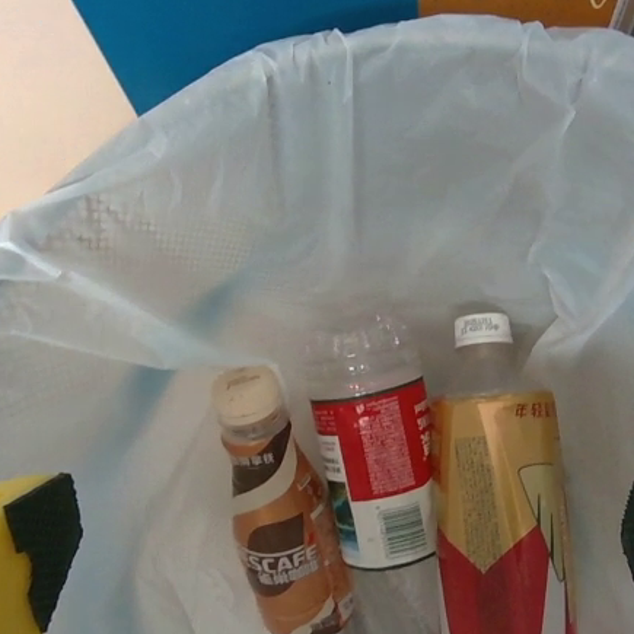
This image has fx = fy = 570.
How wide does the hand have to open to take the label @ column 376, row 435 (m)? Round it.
around 0.05 metres
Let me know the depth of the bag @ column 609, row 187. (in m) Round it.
around 0.19 metres
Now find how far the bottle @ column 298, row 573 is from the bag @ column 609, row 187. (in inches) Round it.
around 9 inches
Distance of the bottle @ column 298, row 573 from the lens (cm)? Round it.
around 29 centimetres
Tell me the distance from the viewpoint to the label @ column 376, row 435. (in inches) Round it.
around 11 inches
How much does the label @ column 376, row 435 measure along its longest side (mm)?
around 87 millimetres
